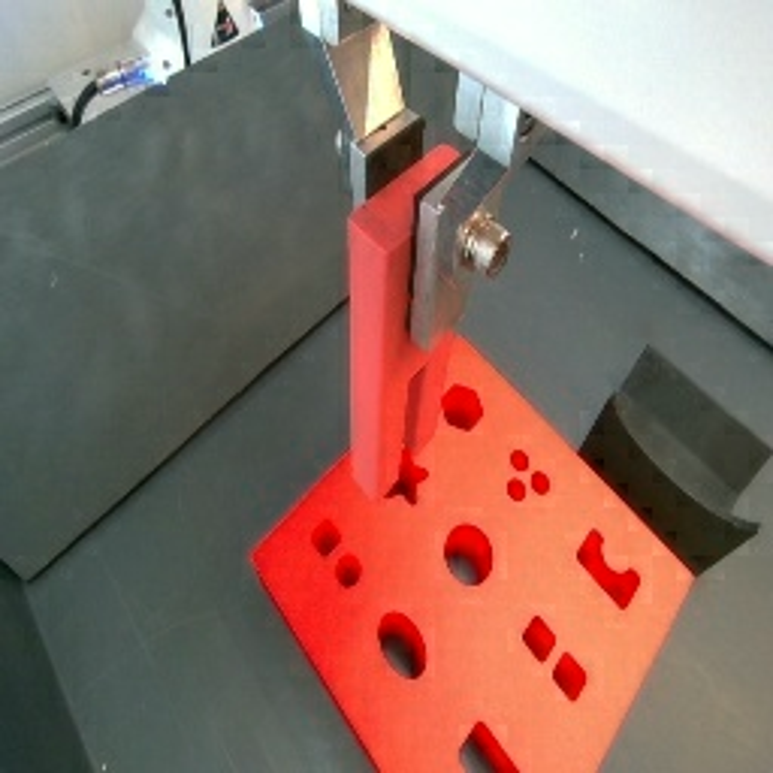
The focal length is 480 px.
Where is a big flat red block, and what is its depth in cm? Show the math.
Position in the image: (484, 620)
Edges: (354, 726), (599, 481)
Apparent size = √((599 − 354)² + (726 − 481)²) = 346 px
True size ≈ 22.9 cm
Depth = focal length × true size ÷ apparent size = 480 × 22.9 ÷ 346 = 31.8 cm
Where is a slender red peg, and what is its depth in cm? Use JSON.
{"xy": [378, 351], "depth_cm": 14.4}
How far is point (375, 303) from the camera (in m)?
0.13
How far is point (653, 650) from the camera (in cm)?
31.9
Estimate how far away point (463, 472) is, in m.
0.37
